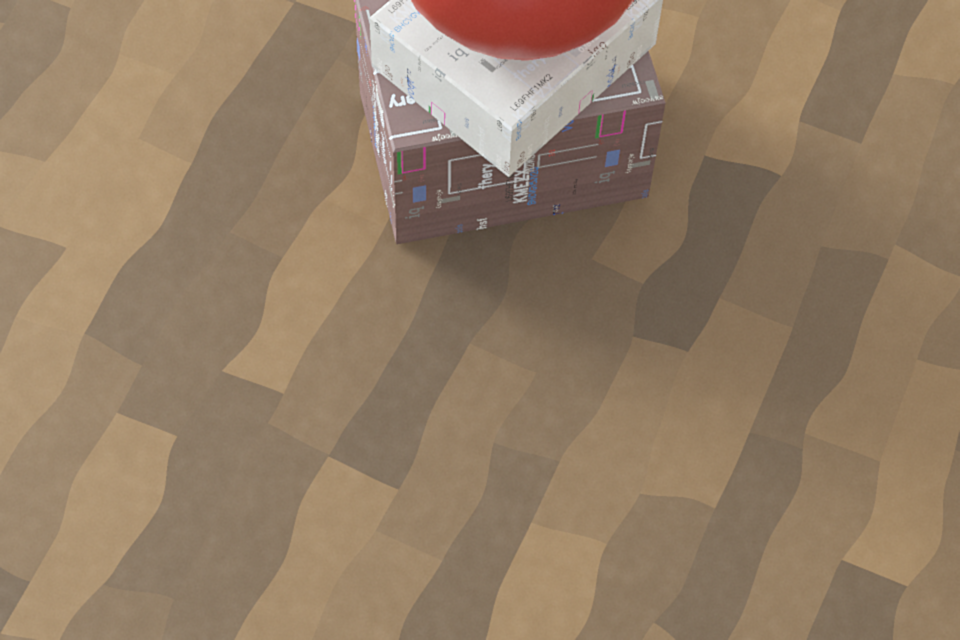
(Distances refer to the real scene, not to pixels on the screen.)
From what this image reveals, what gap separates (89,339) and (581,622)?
0.600ft

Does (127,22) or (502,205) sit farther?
(127,22)

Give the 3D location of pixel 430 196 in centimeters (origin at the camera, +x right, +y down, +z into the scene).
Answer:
(-1.6, -4.0, 64.5)

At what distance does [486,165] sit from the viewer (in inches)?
25.05

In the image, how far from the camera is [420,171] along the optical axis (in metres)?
0.631

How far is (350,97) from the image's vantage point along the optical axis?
0.695 m

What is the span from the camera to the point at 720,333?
65.6cm

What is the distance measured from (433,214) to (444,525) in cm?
10.3

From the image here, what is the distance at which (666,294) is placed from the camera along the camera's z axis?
0.662 meters

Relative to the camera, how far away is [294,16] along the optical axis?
2.331 ft

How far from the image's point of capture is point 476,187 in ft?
2.122

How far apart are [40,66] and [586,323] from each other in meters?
0.211

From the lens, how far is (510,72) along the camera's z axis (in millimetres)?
598

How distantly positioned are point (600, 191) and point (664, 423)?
0.082 m

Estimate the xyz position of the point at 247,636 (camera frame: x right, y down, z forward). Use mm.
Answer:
(-70, 95, 605)

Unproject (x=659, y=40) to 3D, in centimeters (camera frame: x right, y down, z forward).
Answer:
(6.3, -9.8, 70.9)

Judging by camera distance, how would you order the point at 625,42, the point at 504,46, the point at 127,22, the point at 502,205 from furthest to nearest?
the point at 127,22 → the point at 502,205 → the point at 625,42 → the point at 504,46

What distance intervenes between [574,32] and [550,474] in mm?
145

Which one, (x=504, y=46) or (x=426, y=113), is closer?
(x=504, y=46)

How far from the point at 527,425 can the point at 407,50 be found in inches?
4.93

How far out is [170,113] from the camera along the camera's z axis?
69.1 centimetres

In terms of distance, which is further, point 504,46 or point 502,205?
point 502,205

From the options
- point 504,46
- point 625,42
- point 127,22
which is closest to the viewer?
point 504,46
